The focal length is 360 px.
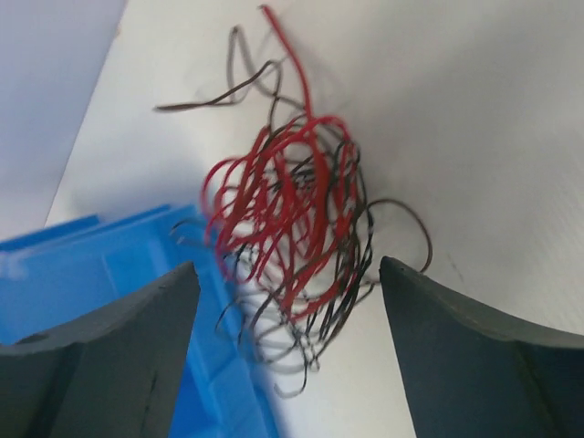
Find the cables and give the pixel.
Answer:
[283, 201]

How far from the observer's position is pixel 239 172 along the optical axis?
22.1 cm

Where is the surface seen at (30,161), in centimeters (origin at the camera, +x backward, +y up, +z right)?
(-33.5, 5.9, -24.9)

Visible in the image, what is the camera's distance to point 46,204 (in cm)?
42.8

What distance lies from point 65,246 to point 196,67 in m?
0.126

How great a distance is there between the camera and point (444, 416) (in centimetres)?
8.8

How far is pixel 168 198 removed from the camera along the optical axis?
27.6 cm

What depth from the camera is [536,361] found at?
0.055m

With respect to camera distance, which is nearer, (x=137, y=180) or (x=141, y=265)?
(x=137, y=180)

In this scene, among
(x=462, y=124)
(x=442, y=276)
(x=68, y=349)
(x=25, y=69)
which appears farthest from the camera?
(x=25, y=69)

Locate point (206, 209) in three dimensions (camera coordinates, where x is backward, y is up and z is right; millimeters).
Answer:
(-243, 10, -59)

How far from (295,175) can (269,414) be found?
0.190 meters

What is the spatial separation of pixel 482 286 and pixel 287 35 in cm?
14.7

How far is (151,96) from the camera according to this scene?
0.249m

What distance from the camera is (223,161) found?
8.68 inches

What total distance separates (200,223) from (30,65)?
16.2 cm

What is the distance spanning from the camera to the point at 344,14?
15.2 cm

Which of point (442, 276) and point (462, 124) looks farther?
point (442, 276)
